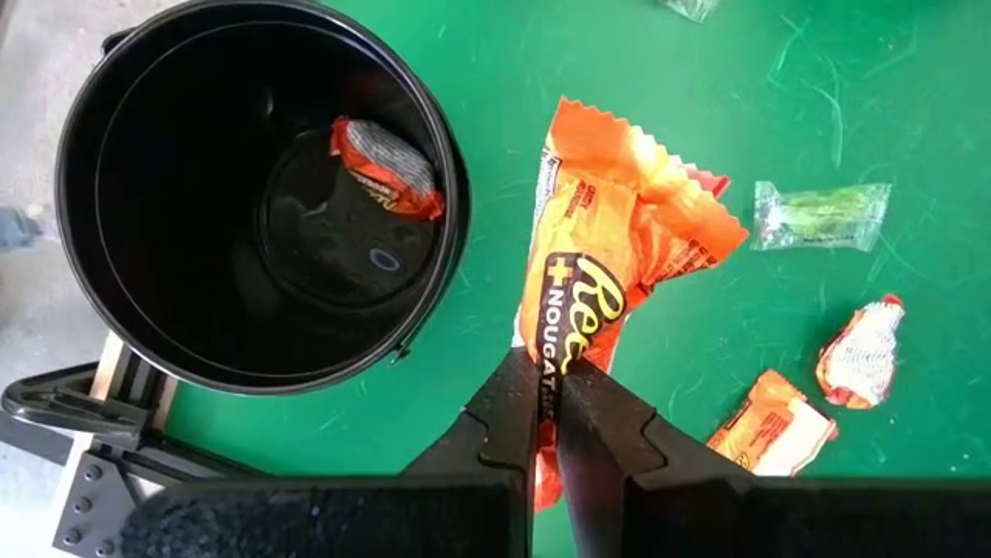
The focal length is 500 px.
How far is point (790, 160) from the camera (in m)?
0.289
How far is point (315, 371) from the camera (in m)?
0.193
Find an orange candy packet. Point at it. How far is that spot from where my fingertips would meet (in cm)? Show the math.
Where the fingertips would meet: at (546, 371), depth ≈ 11.0 cm
Orange candy packet: at (771, 439), depth ≈ 28.2 cm
Forward = object depth - fingertip depth = 28.2 - 11.0 = 17.2 cm
Right of the fingertips ≈ 14.4 cm
Down from the fingertips ≈ 6.9 cm
Straight-line distance = √(forward² + right² + down²) = √(17.2² + 14.4² + 6.9²) = 23.5 cm
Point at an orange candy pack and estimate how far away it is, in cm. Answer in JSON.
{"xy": [635, 227], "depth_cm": 10.4}
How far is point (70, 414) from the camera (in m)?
0.268
